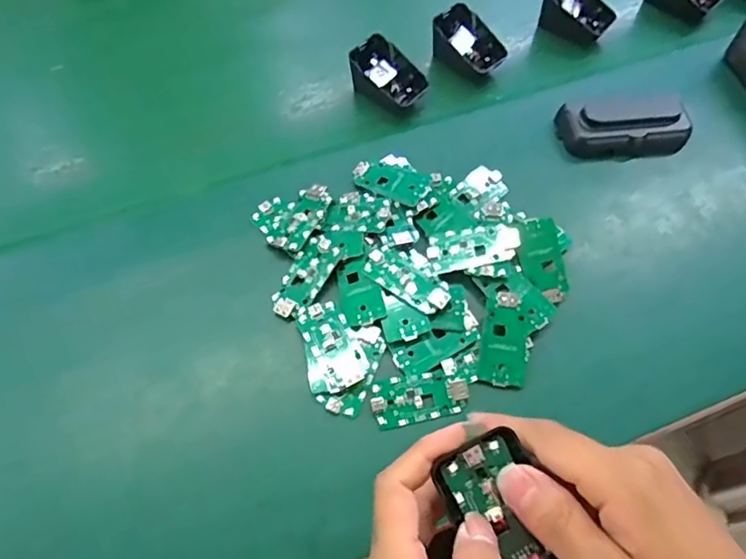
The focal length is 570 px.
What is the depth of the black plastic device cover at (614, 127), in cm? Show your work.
Endpoints: (554, 128), (692, 124)
Real size ≈ 11.5 cm
Size in the image = sqrt((692 - 554)^2 + (128 - 124)^2) = 138 px
Depth = focal length * real size / size in the image = 570 * 11.5 / 138 = 47.5 cm
